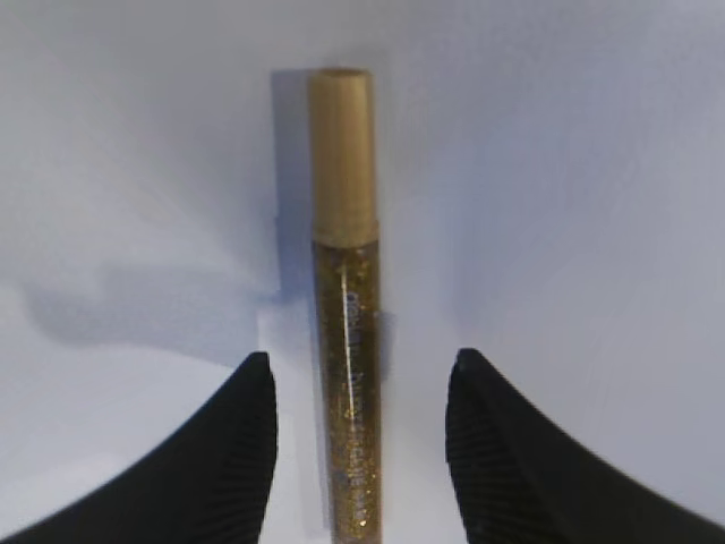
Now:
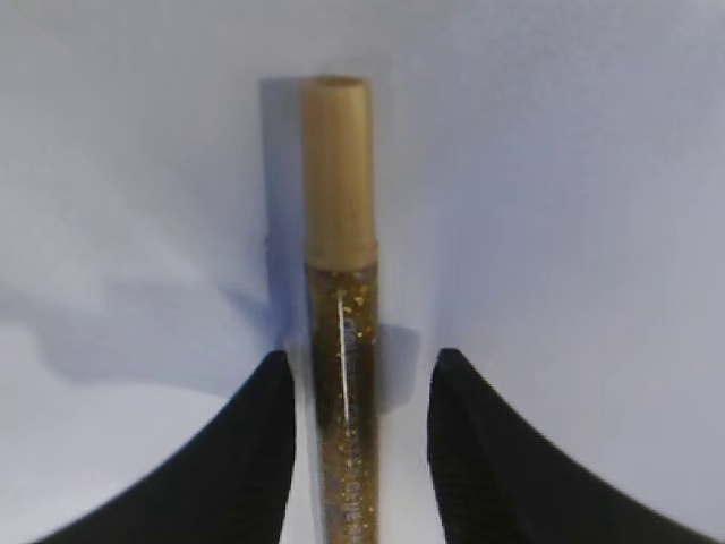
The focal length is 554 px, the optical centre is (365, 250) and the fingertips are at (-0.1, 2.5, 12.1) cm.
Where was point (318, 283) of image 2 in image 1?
[324, 259]
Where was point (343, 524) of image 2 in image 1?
[348, 489]
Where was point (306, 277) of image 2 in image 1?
[313, 254]
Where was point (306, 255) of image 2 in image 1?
[313, 234]
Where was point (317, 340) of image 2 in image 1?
[322, 312]
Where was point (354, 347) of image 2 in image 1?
[357, 319]
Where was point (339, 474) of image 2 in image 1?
[343, 440]
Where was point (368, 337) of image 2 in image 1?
[370, 309]
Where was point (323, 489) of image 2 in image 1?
[329, 454]
